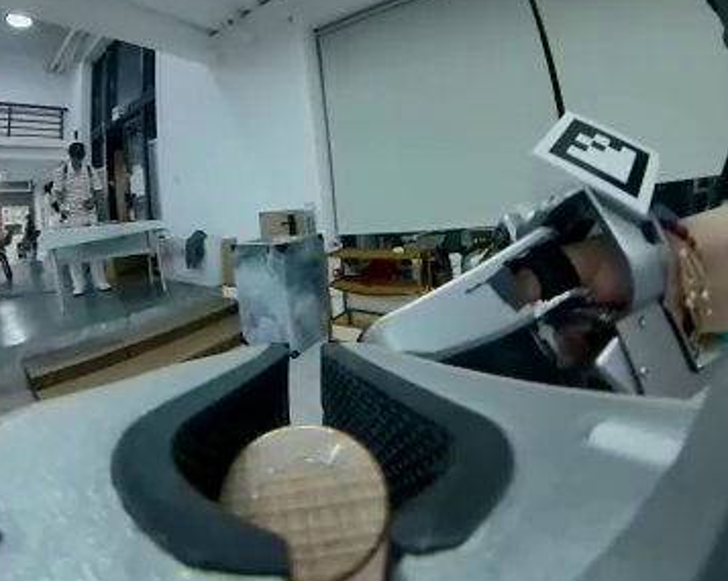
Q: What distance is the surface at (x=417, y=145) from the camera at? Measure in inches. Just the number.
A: 84.6
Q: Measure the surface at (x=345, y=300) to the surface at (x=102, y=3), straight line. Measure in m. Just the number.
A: 3.205
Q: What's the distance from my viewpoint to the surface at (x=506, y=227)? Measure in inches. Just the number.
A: 8.0
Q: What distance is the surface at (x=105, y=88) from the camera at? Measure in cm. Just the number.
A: 395.0
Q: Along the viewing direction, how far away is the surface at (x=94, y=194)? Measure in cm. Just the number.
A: 257.1
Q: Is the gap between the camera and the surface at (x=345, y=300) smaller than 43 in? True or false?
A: False.
